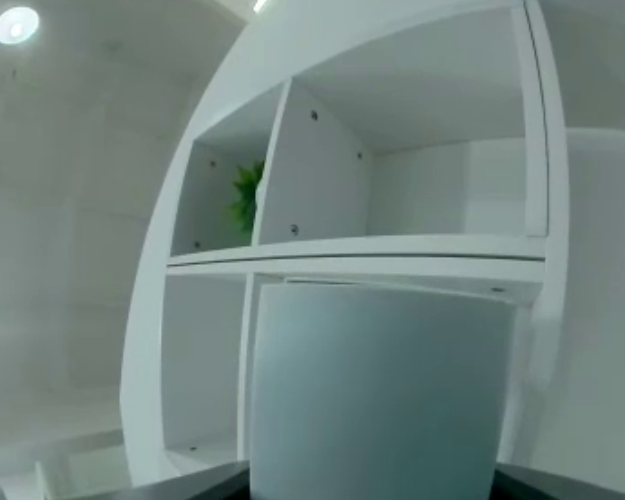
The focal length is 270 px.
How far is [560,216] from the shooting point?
14.2cm

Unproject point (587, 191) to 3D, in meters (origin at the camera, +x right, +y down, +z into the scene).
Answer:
(0.400, -0.122, 0.301)

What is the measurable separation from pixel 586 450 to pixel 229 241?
30.81 inches

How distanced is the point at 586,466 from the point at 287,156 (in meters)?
0.622

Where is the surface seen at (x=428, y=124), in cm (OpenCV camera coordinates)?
(18.3, -22.0, 43.7)

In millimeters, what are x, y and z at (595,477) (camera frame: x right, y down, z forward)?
(391, 291, 163)

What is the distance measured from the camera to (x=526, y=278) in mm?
152

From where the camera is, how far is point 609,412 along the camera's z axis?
0.627ft

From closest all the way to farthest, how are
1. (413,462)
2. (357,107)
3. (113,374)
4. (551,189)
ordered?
(413,462) → (551,189) → (357,107) → (113,374)

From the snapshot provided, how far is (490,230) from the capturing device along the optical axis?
0.381m

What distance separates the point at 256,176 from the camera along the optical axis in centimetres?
51.5

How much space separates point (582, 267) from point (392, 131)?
0.382 metres

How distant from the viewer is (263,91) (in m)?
0.444

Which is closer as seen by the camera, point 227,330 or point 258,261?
point 258,261

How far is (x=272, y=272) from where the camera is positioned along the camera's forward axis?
1.096 ft

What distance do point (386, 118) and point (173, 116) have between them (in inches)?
136.44

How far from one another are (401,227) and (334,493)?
482mm

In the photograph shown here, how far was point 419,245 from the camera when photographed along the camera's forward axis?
212mm

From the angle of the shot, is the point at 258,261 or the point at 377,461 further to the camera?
the point at 258,261

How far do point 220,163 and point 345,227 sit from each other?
34.8 cm

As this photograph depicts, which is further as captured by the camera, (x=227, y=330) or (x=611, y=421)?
(x=227, y=330)

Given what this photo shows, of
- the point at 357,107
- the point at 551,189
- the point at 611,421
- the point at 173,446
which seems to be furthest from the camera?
the point at 173,446

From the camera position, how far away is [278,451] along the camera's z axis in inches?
2.06
